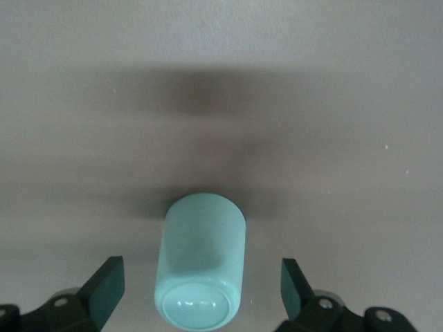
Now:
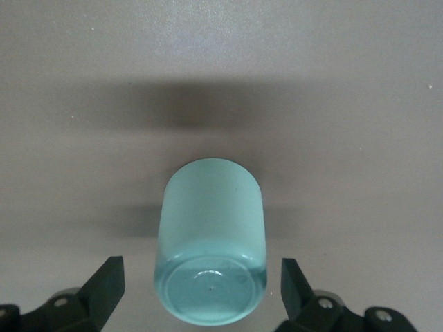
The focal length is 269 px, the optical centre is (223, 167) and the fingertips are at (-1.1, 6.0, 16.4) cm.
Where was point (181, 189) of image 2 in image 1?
[178, 221]
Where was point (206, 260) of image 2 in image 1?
[195, 286]
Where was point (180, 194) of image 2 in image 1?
[177, 225]
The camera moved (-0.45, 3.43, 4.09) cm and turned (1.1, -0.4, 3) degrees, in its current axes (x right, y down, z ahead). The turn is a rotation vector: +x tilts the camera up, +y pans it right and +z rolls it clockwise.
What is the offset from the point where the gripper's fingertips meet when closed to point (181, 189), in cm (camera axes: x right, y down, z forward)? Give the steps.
Same point in image 1: (178, 221)
Lens distortion: small
Corrected for the turn = (178, 221) rotated by (-1.1, 0.4, -3) degrees = (183, 229)
Disparity in y = 229 − 189 = 40 px
Pixels from centre = 229 − 167 = 62 px
Depth = (focal length × move down − pixels from centre × move ahead) / disparity = (269 × 3.43 − 62 × 4.09) / 40 = (922.67 − 253.58) / 40 = 669.09 / 40 = 16.7 cm
Right of the camera = (x − centre x) × depth / focal length = (181 − 223) × 16.7 / 269 = -2.6 cm
Down from the camera = (y − centre y) × depth / focal length = (189 − 167) × 16.7 / 269 = 1.4 cm
From the fingertips = (right, down, depth) − fingertips = (-2.6, 1.4, 16.7) − (-1.1, 6.0, 16.4) = (-1.5, -4.6, 0.3) cm
Between the fingers? no
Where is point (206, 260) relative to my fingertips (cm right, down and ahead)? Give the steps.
Same point in image 1: (195, 286)
Lens distortion: small
Corrected for the turn = (195, 286) rotated by (-1.1, 0.4, -3) degrees = (203, 293)
Disparity in y = 293 − 260 = 33 px
Pixels from centre = 293 − 167 = 126 px
Depth = (focal length × move down − pixels from centre × move ahead) / disparity = (269 × 3.43 − 126 × 4.09) / 33 = (922.67 − 515.34) / 33 = 407.33 / 33 = 12.3 cm
Right of the camera = (x − centre x) × depth / focal length = (206 − 223) × 12.3 / 269 = -0.8 cm
Down from the camera = (y − centre y) × depth / focal length = (260 − 167) × 12.3 / 269 = 4.3 cm
From the fingertips = (right, down, depth) − fingertips = (-0.8, 4.3, 12.3) − (-1.1, 6.0, 16.4) = (0.3, -1.7, -4.1) cm
Between the fingers? no
